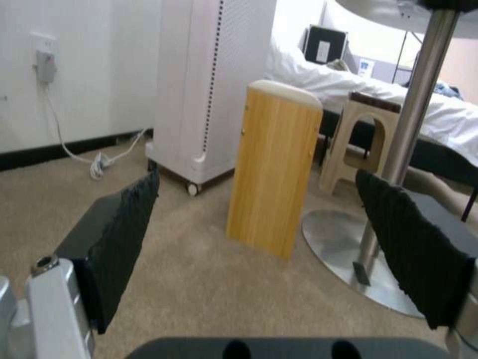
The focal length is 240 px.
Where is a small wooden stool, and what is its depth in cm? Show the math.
Location: (274, 164)
Endpoints: (236, 161), (309, 176)
Apparent span = sqrt((309 - 236)^2 + (176 - 161)^2) = 75 px
Actual span: about 23.9 cm
Distance from the camera = focal length * actual span / apparent span = 240 * 23.9 / 75 = 76.5 cm
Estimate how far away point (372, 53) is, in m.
4.47
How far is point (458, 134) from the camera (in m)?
1.52
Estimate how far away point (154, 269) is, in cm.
66.6
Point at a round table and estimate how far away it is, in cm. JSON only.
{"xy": [358, 250], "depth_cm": 96.5}
